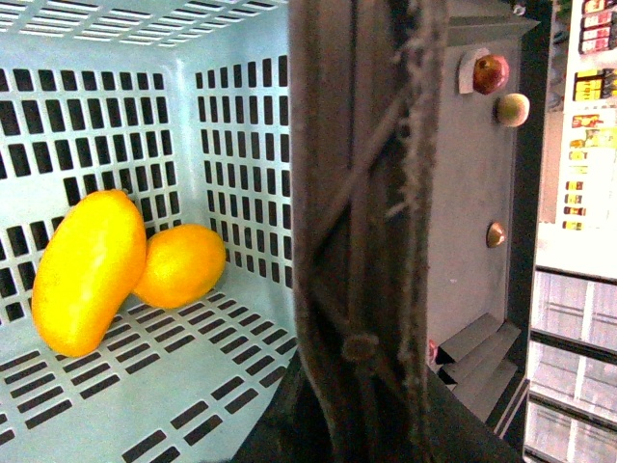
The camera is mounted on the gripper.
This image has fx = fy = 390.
Prompt: Left or right: which direction should I push the plump yellow-orange mango to close its gap with the photo's centre line?
Response: right

Prompt: Does dragging the plump yellow-orange mango leftward take it away from the middle of the image?
Response: yes

